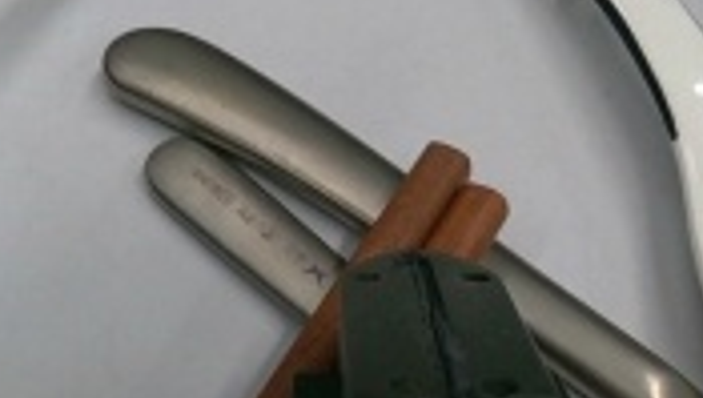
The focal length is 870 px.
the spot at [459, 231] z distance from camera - 12 centimeters
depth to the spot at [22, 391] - 12 centimeters
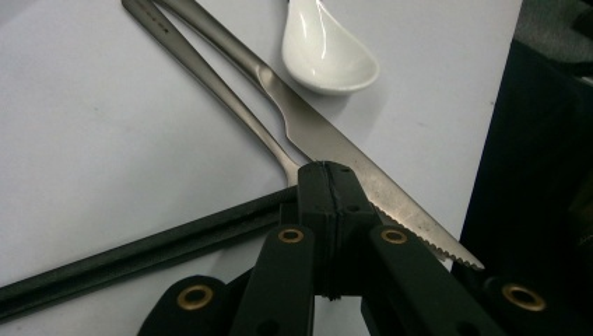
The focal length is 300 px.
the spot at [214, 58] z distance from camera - 15 centimeters
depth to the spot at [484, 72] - 17 centimeters
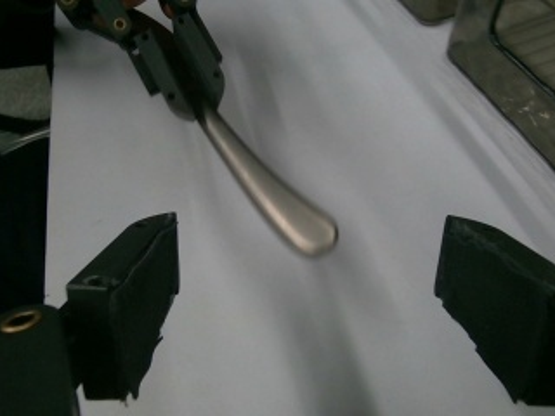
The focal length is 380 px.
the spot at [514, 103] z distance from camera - 19 centimeters
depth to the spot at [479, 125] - 20 centimeters
